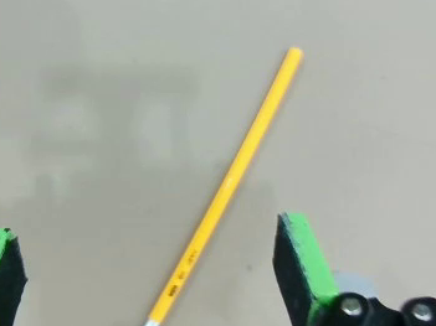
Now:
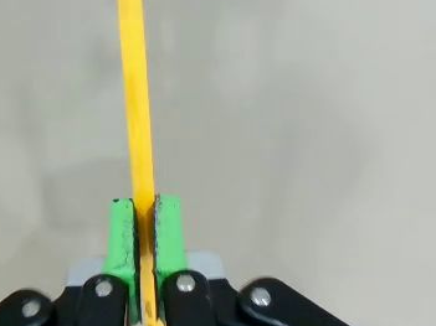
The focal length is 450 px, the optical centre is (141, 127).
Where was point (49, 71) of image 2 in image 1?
[40, 65]
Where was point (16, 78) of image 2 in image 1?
[13, 80]
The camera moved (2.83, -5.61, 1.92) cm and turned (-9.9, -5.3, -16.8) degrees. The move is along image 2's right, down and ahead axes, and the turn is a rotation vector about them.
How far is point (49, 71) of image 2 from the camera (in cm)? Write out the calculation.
In image 1: (40, 65)
Lens distortion: small
Without the rotation = (40, 65) rotated by (9.9, 5.3, 16.8) degrees = (113, -36)
Parallax in y = -36 - 71 = -107 px
Pixels from centre = -36 - 127 = -163 px
Depth = (focal length * move down - pixels from centre * move ahead) / parallax = (450 * (-5.61) - (-163) * 1.92) / (-107) = (-2524.5 - (-312.96)) / (-107) = -2211.54 / (-107) = 20.7 cm
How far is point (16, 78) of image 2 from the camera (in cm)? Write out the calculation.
In image 1: (13, 80)
Lens distortion: small
Without the rotation = (13, 80) rotated by (9.9, 5.3, 16.8) degrees = (83, -28)
Parallax in y = -28 - 78 = -106 px
Pixels from centre = -28 - 127 = -155 px
Depth = (focal length * move down - pixels from centre * move ahead) / parallax = (450 * (-5.61) - (-155) * 1.92) / (-106) = (-2524.5 - (-297.6)) / (-106) = -2226.9 / (-106) = 21.0 cm
